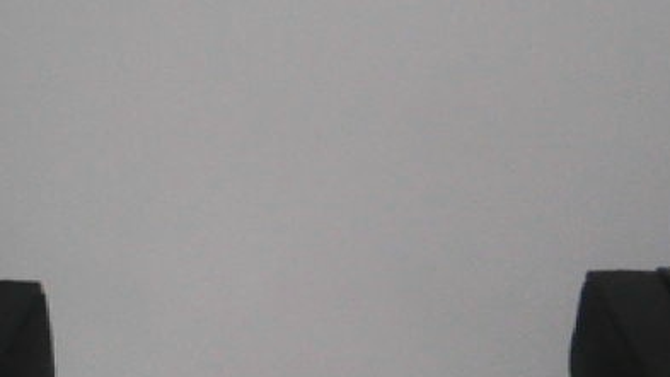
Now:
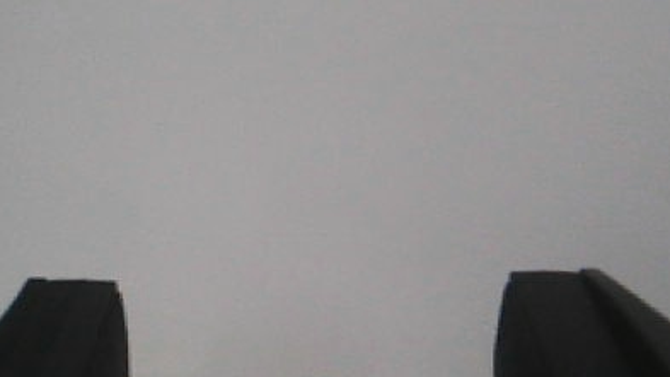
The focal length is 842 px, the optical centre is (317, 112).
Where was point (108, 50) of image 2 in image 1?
[123, 143]
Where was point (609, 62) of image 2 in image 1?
[602, 143]
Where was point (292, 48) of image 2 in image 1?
[299, 136]
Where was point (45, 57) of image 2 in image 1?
[64, 151]
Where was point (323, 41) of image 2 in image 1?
[328, 129]
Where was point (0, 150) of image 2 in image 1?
[20, 242]
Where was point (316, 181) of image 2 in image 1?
[325, 265]
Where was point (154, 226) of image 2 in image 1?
[169, 312]
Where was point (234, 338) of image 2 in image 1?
out of view
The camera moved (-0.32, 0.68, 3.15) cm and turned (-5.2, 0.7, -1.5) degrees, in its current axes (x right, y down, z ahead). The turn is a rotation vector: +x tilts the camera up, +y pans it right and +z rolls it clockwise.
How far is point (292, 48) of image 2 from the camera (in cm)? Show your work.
Same point in image 1: (299, 136)
Lens distortion: small
Without the rotation = (299, 136) rotated by (5.2, -0.7, 1.5) degrees = (289, 59)
Parallax in y = 59 - 48 = 11 px
Pixels from centre = 59 - 112 = -53 px
Depth = (focal length × move down - pixels from centre × move ahead) / parallax = (842 × 0.68 - (-53) × 3.15) / 11 = (572.56 - (-166.95)) / 11 = 739.51 / 11 = 67.2 cm
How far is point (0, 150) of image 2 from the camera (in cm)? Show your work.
Same point in image 1: (20, 242)
Lens distortion: small
Without the rotation = (20, 242) rotated by (5.2, -0.7, 1.5) degrees = (9, 157)
Parallax in x = 9 - 0 = 9 px, too small to triangulate
Estimated depth ≈ 72.5 cm
